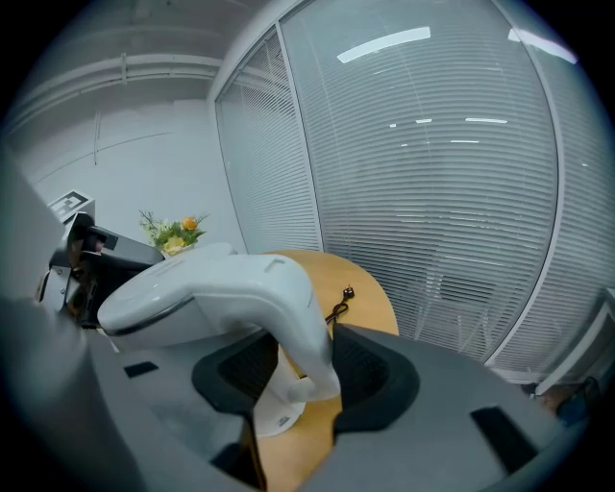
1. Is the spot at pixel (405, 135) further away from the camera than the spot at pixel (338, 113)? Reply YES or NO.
NO
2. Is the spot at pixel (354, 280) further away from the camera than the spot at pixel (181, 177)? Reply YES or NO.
NO
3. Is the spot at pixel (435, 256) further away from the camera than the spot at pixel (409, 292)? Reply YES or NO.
NO
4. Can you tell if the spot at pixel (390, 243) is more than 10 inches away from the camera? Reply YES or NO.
YES
